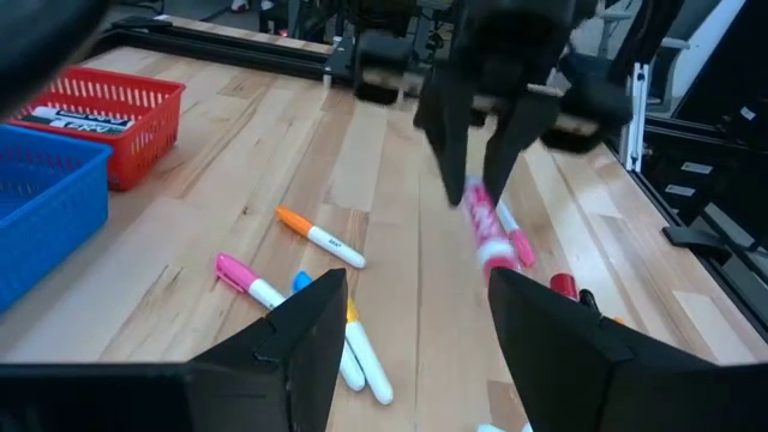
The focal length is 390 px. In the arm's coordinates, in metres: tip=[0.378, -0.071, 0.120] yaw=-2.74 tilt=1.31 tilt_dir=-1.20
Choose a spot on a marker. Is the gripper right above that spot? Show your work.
Marker: pixel (292, 217)
Where the gripper would land: below the picture
Gap right in the picture ≈ -0.074 m
Gap up in the picture ≈ 0.175 m
Picture right, in the arm's axes = (cos(yaw), sin(yaw)) = (cos(-2.74), sin(-2.74)) = (-0.920, -0.391)
Picture up, in the arm's axes = (-sin(yaw), cos(yaw)) = (0.391, -0.920)
Move = gap right * picture right + gap up * picture up = -0.074 * (-0.920, -0.391) + 0.175 * (0.391, -0.920) = (0.137, -0.132) m
New position = tip + move = (0.378, -0.071) + (0.137, -0.132) = (0.515, -0.203) m
Distance to move = sqrt(0.137^2 + (-0.132)^2) = 0.190 m
Lined up (within 0.02 m)? 0.190 >= 0.02, so no
